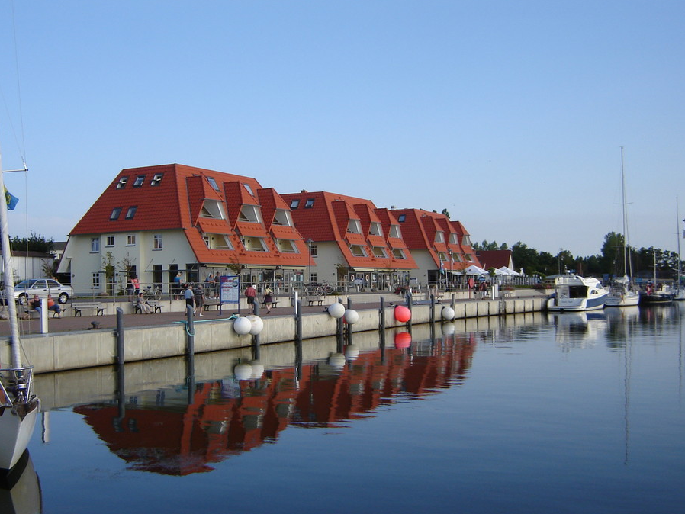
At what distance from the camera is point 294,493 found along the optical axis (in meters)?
10.3

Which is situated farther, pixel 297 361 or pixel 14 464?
pixel 297 361

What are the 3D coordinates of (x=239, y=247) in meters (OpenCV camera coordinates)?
(-7.90, -0.73, 55.42)

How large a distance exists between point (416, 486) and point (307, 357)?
16.3m

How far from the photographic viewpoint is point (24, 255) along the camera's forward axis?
6512 cm

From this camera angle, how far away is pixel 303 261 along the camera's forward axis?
62824mm

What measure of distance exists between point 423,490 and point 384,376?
1167 cm

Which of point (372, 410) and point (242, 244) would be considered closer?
point (372, 410)

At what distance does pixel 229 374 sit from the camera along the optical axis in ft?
72.6

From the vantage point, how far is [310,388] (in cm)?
1956

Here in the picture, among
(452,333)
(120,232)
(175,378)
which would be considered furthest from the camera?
(120,232)

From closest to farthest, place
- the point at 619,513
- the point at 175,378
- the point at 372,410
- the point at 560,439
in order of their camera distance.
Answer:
the point at 619,513 < the point at 560,439 < the point at 372,410 < the point at 175,378

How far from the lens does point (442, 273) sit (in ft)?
259

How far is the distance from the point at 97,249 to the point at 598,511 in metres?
51.1

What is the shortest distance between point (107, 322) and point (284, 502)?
20579mm

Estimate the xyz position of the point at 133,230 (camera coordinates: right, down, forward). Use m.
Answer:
(-15.48, -1.94, 53.11)

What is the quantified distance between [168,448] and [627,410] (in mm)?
10261

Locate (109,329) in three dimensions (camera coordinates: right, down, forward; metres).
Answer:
(-7.43, 2.30, 22.84)

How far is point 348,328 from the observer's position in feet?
108

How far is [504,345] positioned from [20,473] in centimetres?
2411

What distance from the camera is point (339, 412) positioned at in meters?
16.2

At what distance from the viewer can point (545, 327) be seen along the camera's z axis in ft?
141

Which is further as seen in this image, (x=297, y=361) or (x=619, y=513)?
(x=297, y=361)
